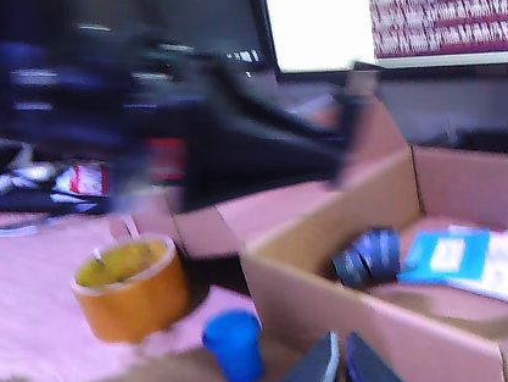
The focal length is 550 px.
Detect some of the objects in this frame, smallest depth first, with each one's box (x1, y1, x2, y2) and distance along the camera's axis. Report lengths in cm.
orange tape roll: [72, 234, 190, 343], 42.0 cm
blue and white packet: [397, 229, 490, 283], 44.9 cm

